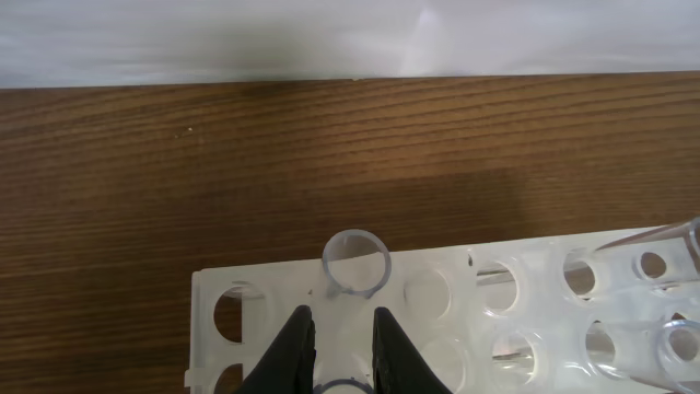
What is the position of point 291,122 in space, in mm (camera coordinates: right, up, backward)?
(-35, 52, -245)

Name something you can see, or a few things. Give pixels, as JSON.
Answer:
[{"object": "test tube", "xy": [342, 380]}]

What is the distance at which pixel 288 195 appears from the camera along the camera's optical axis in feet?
0.74

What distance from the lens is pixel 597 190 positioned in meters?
0.24

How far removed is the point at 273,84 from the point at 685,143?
1.007 feet

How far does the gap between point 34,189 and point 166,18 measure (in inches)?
5.26

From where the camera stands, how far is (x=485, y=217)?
0.755ft

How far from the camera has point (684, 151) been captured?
25.9 centimetres

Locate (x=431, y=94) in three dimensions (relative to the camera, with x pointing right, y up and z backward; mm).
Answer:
(66, 76, -262)

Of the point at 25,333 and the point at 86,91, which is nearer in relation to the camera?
the point at 25,333

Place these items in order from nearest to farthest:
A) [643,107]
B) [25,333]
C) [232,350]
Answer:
[232,350] → [25,333] → [643,107]

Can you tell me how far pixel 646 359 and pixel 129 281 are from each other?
0.24 meters

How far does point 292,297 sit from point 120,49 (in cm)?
20.4

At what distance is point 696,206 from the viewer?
0.798 ft

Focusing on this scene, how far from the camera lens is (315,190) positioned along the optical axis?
228 millimetres

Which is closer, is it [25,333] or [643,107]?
[25,333]

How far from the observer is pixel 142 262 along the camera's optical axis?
206mm

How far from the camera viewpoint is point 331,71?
0.25 metres
